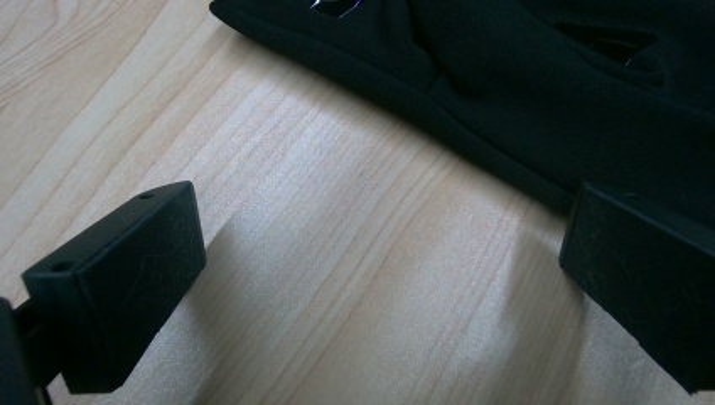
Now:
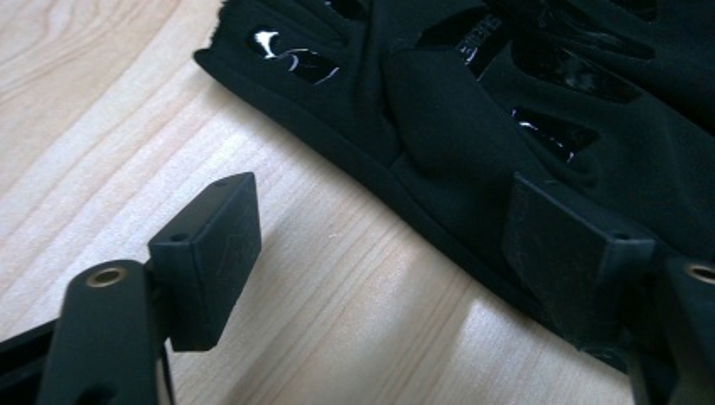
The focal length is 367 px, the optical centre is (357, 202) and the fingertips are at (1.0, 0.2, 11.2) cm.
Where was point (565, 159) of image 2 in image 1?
[624, 62]
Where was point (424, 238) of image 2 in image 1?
[473, 164]
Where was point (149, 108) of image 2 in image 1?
[162, 78]
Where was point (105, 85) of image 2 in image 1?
[117, 62]
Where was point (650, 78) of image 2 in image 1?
out of view
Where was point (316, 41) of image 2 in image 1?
out of view
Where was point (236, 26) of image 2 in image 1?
out of view
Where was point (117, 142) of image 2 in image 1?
[133, 115]
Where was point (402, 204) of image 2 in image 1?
[446, 130]
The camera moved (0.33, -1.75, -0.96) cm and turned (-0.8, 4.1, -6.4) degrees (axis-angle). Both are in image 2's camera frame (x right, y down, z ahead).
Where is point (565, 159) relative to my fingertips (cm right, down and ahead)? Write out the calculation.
In image 1: (624, 62)
Lens distortion: small
Without the rotation = (624, 62) rotated by (0.8, -4.1, 6.4) degrees = (600, 91)
Parallax in y = 91 − 159 = -68 px
Pixels from centre = 91 − 202 = -111 px
Depth = (focal length × move down − pixels from centre × move ahead) / parallax = (367 × (-1.75) − (-111) × (-0.96)) / (-68) = (-642.25 − 106.56) / (-68) = -748.81 / (-68) = 11.0 cm
Right of the camera = (x − centre x) × depth / focal length = (565 − 357) × 11.0 / 367 = 6.2 cm
Down from the camera = (y − centre y) × depth / focal length = (159 − 202) × 11.0 / 367 = -1.3 cm
Offset = (right, down, depth) − fingertips = (6.2, -1.3, 11.0) − (1.0, 0.2, 11.2) = (5.2, -1.5, -0.2) cm
Between the fingers? no
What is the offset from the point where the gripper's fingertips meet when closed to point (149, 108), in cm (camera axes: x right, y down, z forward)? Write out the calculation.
In image 1: (162, 78)
Lens distortion: small
Without the rotation = (162, 78) rotated by (0.8, -4.1, 6.4) degrees = (142, 44)
Parallax in y = 44 − 108 = -64 px
Pixels from centre = 44 − 202 = -158 px
Depth = (focal length × move down − pixels from centre × move ahead) / parallax = (367 × (-1.75) − (-158) × (-0.96)) / (-64) = (-642.25 − 151.68) / (-64) = -793.93 / (-64) = 12.4 cm
Right of the camera = (x − centre x) × depth / focal length = (149 − 357) × 12.4 / 367 = -7.0 cm
Down from the camera = (y − centre y) × depth / focal length = (108 − 202) × 12.4 / 367 = -3.2 cm
Offset = (right, down, depth) − fingertips = (-7.0, -3.2, 12.4) − (1.0, 0.2, 11.2) = (-8.0, -3.4, 1.2) cm
Between the fingers? no
